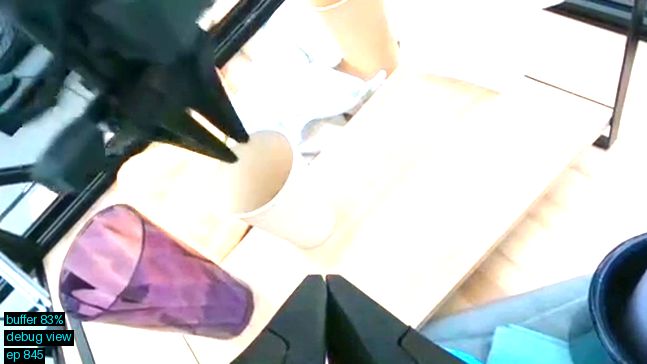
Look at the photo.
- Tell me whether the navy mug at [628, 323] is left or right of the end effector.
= right
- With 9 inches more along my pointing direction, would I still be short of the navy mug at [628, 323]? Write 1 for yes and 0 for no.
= 0
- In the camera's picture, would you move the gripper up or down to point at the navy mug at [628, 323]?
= down
